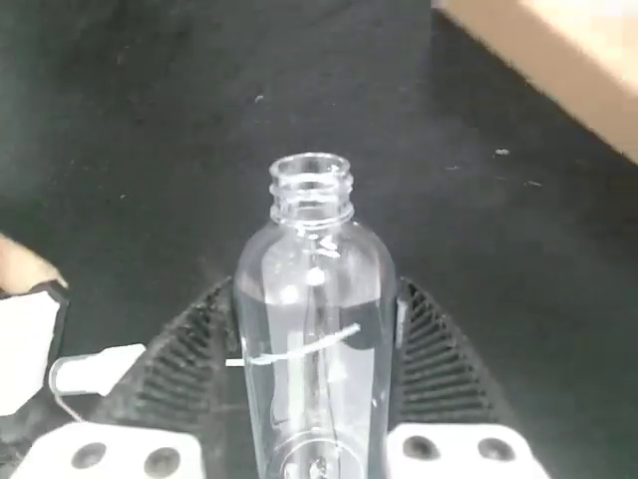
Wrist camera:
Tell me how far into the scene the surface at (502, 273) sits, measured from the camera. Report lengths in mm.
215
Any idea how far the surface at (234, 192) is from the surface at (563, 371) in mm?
183
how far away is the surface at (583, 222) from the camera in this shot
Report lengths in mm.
210
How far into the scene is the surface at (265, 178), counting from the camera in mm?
209
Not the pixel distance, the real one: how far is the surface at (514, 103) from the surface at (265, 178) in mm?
116
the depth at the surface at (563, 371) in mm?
224
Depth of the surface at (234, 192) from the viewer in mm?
210
